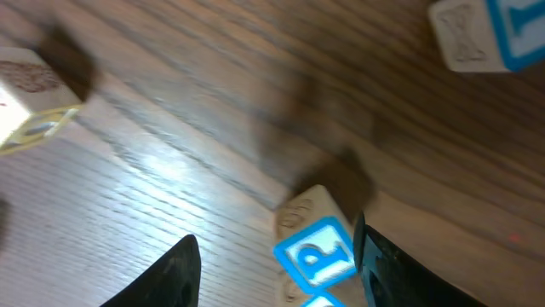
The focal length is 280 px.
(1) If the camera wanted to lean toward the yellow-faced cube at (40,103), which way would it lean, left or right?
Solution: Left.
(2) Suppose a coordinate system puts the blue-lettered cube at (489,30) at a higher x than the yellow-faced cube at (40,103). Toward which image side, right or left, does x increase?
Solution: Right.
